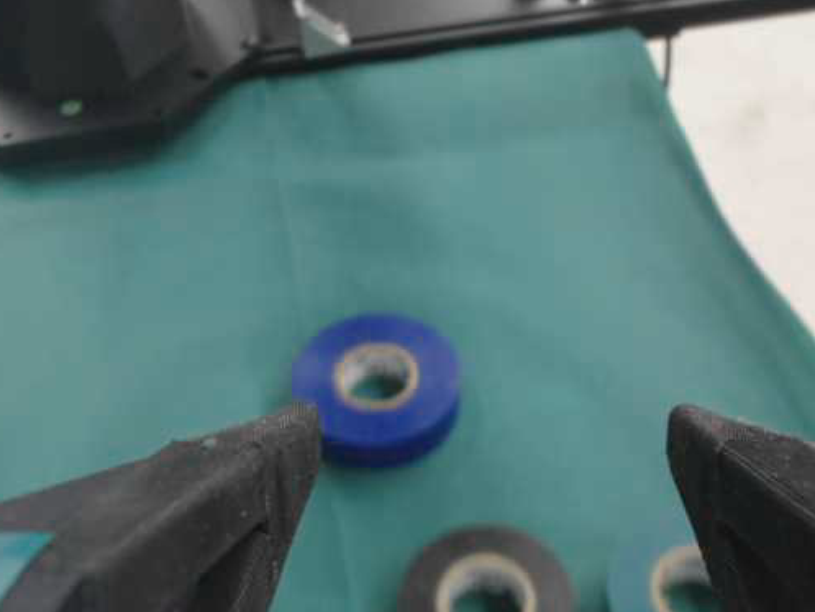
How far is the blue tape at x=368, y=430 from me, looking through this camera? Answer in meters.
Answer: 0.440 m
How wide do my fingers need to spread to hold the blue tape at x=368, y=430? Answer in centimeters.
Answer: 7.2 cm
